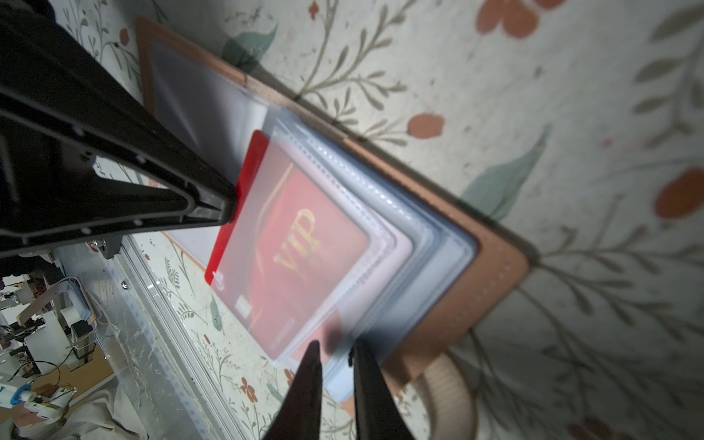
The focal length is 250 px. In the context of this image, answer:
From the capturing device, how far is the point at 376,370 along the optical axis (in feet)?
0.249

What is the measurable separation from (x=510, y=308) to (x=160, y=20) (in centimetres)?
17.3

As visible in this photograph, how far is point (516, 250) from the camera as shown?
0.200 ft

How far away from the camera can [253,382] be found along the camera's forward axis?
168 millimetres

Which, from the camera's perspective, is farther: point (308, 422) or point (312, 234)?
point (312, 234)

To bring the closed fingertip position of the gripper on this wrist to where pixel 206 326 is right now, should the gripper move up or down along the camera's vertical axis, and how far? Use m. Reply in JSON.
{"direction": "down", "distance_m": 0.028}

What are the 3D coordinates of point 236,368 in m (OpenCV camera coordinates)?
(-0.074, 0.103, 0.176)

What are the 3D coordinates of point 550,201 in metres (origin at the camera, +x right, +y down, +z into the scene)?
(0.048, -0.003, 0.056)

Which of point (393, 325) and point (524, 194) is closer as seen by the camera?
point (524, 194)

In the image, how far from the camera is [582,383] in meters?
0.063

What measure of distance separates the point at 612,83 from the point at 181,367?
33.8 cm

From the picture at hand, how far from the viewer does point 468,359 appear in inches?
3.07

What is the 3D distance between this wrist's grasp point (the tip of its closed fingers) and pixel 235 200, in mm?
69

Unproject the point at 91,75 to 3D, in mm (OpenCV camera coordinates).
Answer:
(-80, -42, 79)

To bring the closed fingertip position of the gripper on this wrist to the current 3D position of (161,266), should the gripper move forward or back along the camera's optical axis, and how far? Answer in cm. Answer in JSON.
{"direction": "forward", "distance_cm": 10.6}

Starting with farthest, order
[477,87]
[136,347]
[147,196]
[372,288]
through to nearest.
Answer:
1. [136,347]
2. [147,196]
3. [372,288]
4. [477,87]

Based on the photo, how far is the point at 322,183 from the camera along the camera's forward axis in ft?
0.256

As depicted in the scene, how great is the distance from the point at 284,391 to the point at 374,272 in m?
0.118

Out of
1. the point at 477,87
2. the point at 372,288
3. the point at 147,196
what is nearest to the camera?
the point at 477,87

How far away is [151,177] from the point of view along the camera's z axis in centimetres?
8.5

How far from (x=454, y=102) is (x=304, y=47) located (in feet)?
0.161

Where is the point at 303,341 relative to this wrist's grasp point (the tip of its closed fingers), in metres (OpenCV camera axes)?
(-0.014, -0.002, 0.008)

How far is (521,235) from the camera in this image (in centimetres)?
6.1

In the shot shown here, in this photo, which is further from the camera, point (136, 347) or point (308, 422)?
point (136, 347)

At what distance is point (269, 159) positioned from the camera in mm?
86

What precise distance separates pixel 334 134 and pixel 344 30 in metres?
0.026
